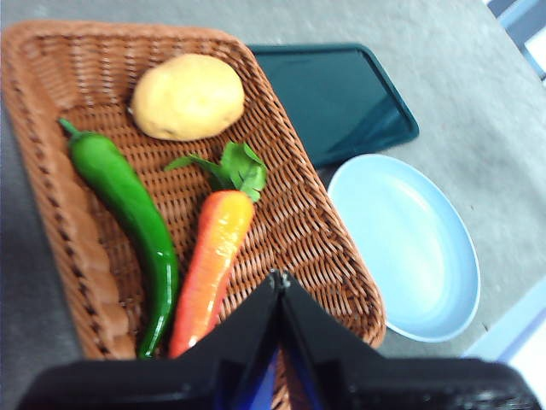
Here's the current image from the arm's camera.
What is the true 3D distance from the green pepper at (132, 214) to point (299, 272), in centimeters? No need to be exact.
14 cm
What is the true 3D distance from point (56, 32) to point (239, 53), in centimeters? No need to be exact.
14 cm
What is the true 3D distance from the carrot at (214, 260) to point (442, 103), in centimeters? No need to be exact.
50 cm
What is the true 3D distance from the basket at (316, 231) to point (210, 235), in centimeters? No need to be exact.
9 cm
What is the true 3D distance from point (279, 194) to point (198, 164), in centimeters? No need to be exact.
7 cm
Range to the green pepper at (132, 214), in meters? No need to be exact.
0.26 m
